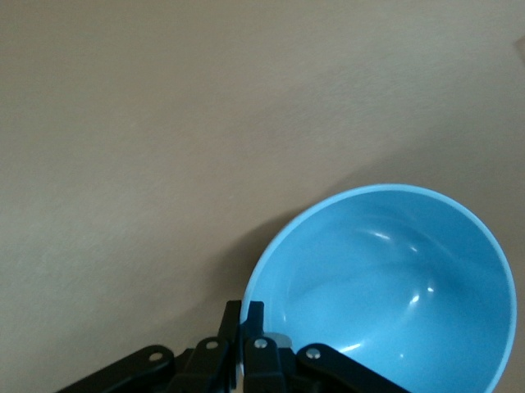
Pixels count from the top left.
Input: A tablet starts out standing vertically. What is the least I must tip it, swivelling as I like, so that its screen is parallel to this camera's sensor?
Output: 84 deg
